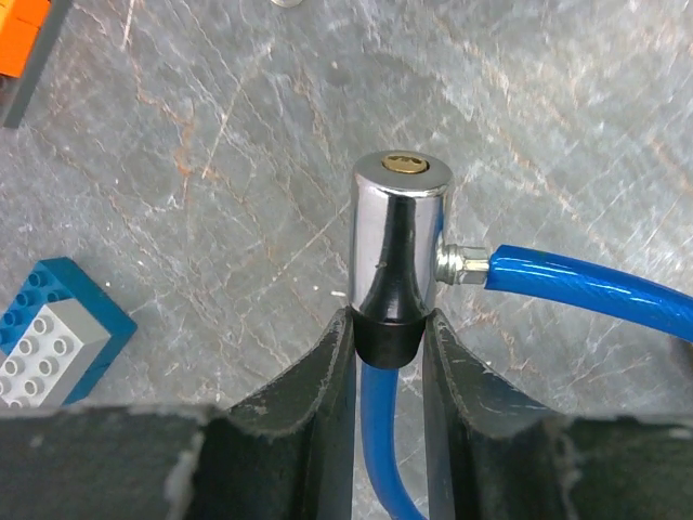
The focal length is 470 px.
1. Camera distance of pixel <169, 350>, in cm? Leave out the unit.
29.4
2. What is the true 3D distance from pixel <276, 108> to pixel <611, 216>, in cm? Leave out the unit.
18.2
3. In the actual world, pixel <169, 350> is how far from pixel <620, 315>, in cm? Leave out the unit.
25.3
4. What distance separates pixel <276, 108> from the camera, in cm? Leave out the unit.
25.9
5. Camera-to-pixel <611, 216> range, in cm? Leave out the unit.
21.4
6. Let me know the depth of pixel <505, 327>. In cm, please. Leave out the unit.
23.3
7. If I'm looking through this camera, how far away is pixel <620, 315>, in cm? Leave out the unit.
12.0
